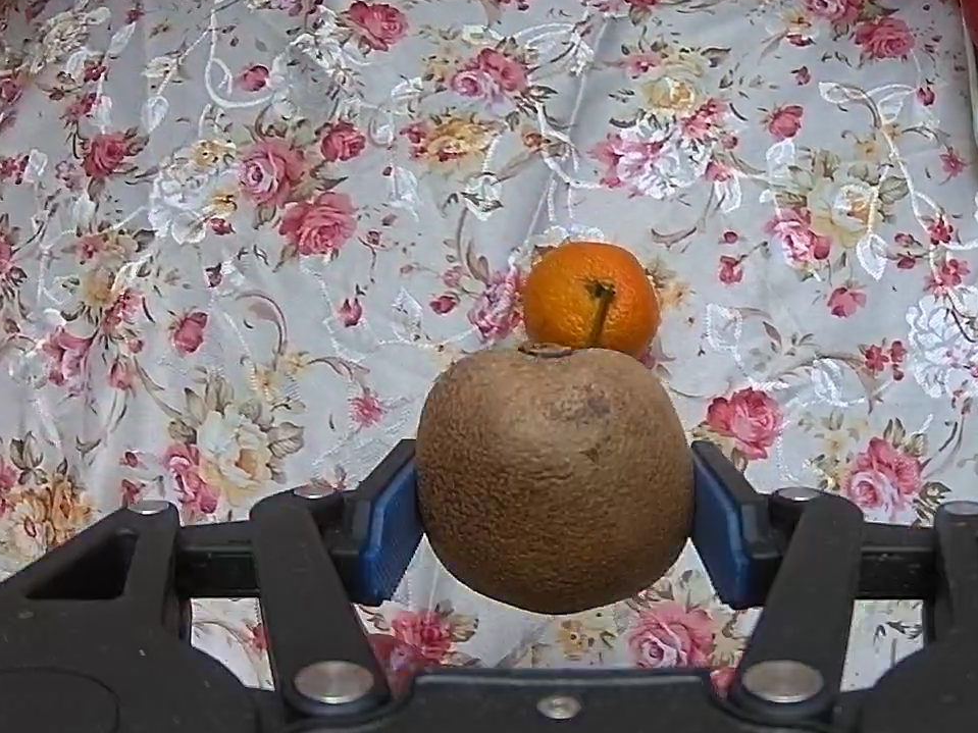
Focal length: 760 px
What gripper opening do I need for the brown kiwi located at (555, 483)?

Measured across, the brown kiwi located at (555, 483) comes to 4.7 cm.

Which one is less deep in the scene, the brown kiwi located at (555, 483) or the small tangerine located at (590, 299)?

Comparing the brown kiwi located at (555, 483) and the small tangerine located at (590, 299), the smaller distance from the camera belongs to the brown kiwi.

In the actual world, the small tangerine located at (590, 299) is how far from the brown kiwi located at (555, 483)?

The estimated distance from the brown kiwi located at (555, 483) to the small tangerine located at (590, 299) is 11.5 cm.

